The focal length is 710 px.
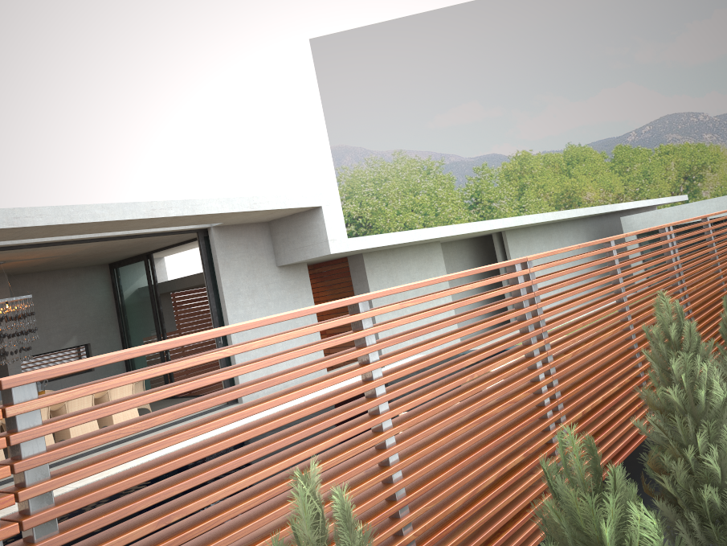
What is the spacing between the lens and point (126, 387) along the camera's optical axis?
1227cm

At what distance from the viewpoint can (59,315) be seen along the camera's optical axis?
15815 mm

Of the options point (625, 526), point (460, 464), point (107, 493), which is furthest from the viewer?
point (460, 464)

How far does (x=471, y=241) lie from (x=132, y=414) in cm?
1348

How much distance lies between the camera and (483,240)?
23665 mm

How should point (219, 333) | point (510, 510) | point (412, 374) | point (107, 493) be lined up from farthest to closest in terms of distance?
point (412, 374) > point (510, 510) > point (219, 333) > point (107, 493)

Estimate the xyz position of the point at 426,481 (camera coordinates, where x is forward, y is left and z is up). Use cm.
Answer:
(385, -33, -109)

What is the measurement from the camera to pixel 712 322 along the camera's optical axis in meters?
8.65

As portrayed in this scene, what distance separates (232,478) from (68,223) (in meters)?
7.52

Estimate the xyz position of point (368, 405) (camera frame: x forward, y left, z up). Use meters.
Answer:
(3.53, -0.02, -0.64)

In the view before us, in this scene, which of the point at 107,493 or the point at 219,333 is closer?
the point at 107,493

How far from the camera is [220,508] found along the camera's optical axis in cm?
289

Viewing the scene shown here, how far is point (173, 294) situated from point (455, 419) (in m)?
15.5

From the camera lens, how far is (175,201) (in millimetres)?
10841

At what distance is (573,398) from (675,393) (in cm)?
83

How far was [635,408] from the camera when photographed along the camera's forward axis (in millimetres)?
6140

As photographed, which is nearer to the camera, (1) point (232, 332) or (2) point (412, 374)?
(1) point (232, 332)

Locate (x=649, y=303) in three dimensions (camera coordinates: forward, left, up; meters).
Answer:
(6.87, -2.77, -0.29)

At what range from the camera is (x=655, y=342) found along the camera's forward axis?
16.0ft

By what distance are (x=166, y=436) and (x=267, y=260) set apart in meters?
11.5

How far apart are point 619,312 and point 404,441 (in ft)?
11.6

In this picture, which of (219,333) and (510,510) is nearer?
(219,333)

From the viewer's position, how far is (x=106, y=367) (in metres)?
16.5
